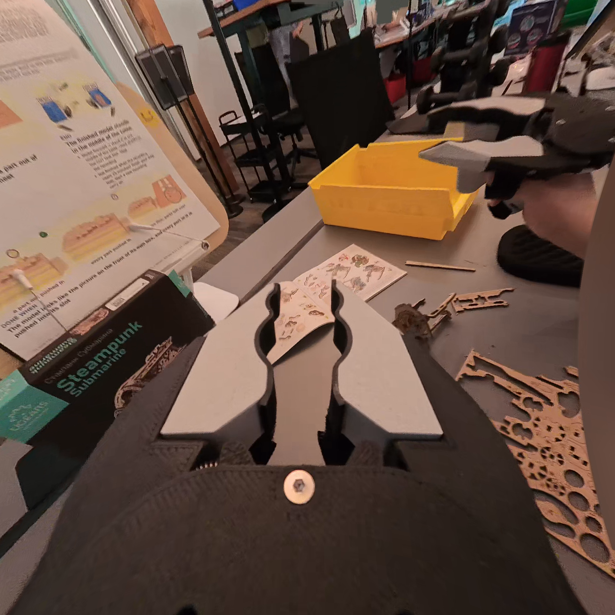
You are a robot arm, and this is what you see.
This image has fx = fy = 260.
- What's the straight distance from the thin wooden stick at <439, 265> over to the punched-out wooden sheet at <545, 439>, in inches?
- Straight line: 10.6 inches.
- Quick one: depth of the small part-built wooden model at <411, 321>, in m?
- About 0.325 metres.
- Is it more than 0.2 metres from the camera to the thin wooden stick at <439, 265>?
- Yes.
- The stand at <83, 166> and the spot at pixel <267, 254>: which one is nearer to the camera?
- The closer one is the stand at <83, 166>.
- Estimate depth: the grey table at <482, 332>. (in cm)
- About 33.3 centimetres from the camera.
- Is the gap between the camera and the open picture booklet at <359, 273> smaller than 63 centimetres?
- Yes.
